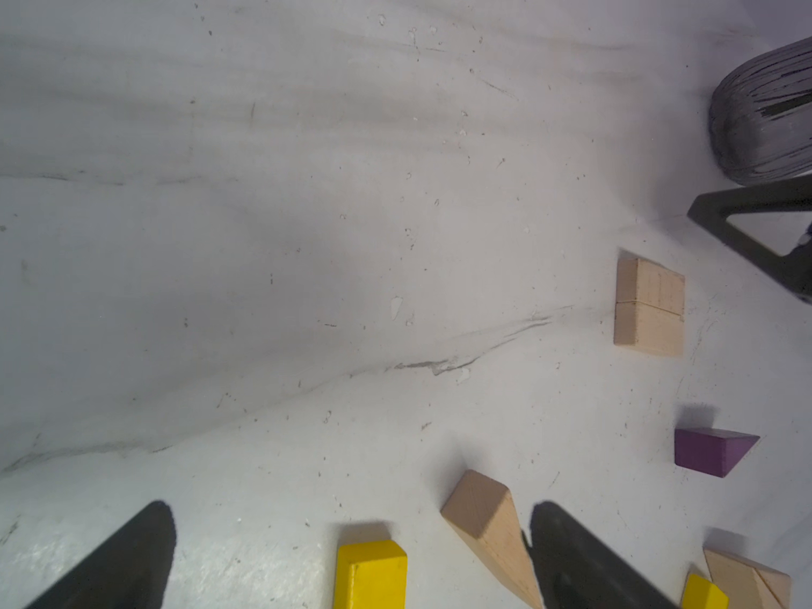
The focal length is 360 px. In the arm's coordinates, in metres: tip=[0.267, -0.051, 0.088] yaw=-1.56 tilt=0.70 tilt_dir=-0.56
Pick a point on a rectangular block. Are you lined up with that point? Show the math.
Rectangular block: at (370, 594)
Spot straight below the gripper: (292, 458)
Error right in the picture ≈ 0.032 m
Error up in the picture ≈ -0.054 m
Picture right, in the arm's axes = (cos(yaw), sin(yaw)) = (cos(-1.56), sin(-1.56)) = (0.011, -1.000)
Picture up, in the arm's axes = (-sin(yaw), cos(yaw)) = (1.000, 0.011)
Move = error right × picture right + error up × picture up = 0.032 × (0.011, -1.000) + (-0.054) × (1.000, 0.011) = (-0.054, -0.033) m
New position = tip + move = (0.267, -0.051) + (-0.054, -0.033) = (0.213, -0.084) m
Distance to move = √((-0.054)² + (-0.033)²) = 0.063 m
Lined up (within 0.02 m)? 0.063 ≥ 0.02, so no
